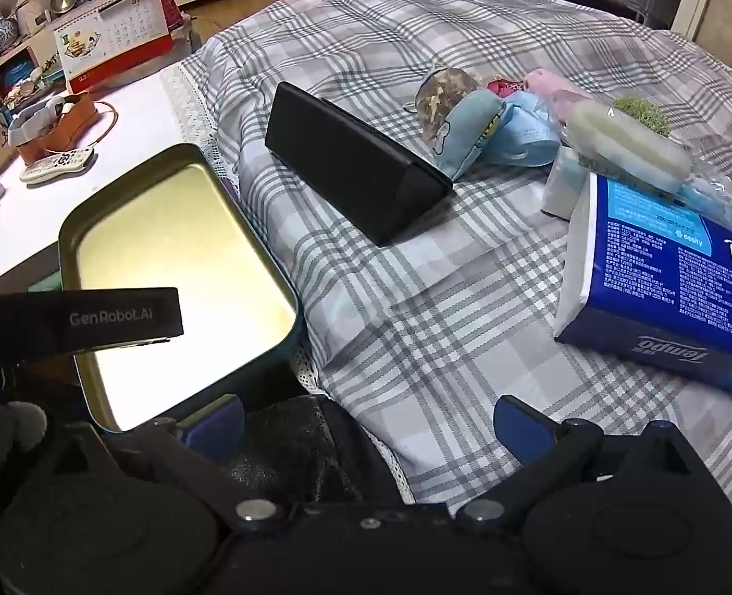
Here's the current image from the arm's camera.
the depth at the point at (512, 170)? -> 286 millimeters
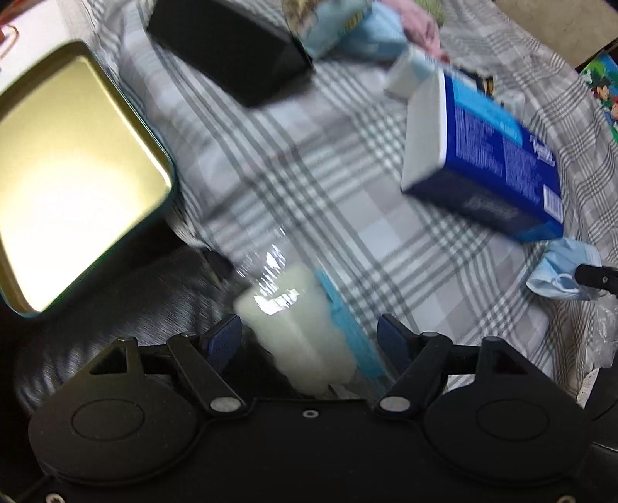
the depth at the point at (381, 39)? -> 197 millimeters
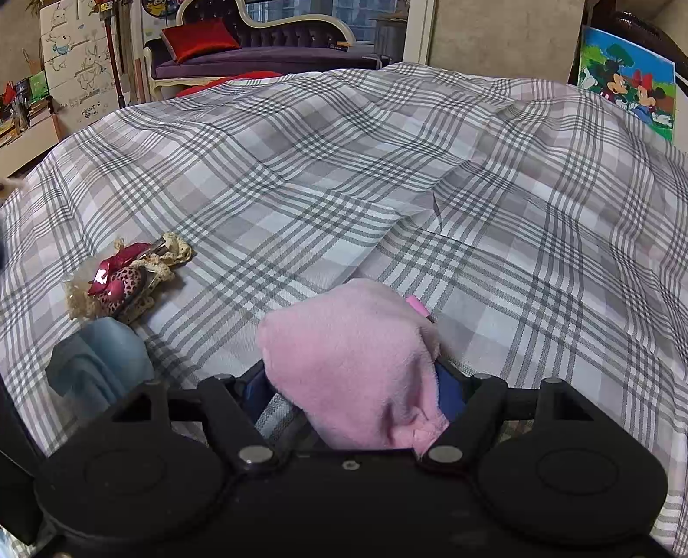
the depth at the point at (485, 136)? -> 361 millimeters
